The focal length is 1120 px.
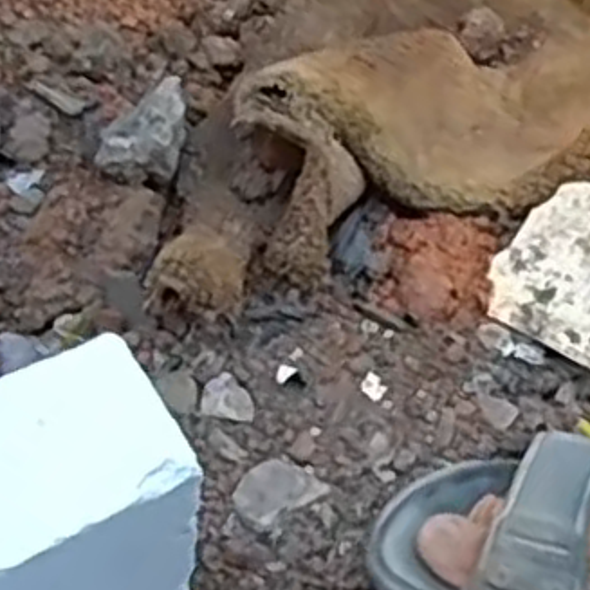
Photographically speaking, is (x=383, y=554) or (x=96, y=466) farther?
(x=383, y=554)

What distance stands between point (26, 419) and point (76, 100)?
1.342 feet

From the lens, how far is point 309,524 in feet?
2.105

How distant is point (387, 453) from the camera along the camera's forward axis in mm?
667

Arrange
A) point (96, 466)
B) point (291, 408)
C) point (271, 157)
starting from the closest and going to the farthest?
point (96, 466)
point (291, 408)
point (271, 157)

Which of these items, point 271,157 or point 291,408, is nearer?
point 291,408

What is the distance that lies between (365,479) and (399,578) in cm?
8.3

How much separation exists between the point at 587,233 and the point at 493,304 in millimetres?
79

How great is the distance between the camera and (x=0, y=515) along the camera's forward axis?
1.394ft

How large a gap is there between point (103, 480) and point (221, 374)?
0.267 metres

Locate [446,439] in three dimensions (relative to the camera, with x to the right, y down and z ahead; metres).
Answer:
(0.090, 0.085, 0.670)

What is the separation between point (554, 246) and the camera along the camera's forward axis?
73.2 centimetres

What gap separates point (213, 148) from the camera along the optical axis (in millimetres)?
784

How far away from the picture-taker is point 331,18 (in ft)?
2.730

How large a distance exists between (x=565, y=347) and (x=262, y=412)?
19.2cm

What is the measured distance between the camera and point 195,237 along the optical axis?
2.285 ft

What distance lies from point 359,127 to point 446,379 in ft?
0.561

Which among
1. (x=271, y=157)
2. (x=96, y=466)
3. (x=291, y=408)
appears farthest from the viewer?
(x=271, y=157)

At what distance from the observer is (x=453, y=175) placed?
0.775 m

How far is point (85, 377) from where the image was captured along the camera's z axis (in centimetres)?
45.9

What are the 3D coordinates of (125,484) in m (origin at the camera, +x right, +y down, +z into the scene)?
(-0.065, 0.072, 0.435)

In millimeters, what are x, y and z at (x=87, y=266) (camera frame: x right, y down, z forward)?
(-133, -19, 721)

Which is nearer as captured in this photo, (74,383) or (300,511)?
(74,383)
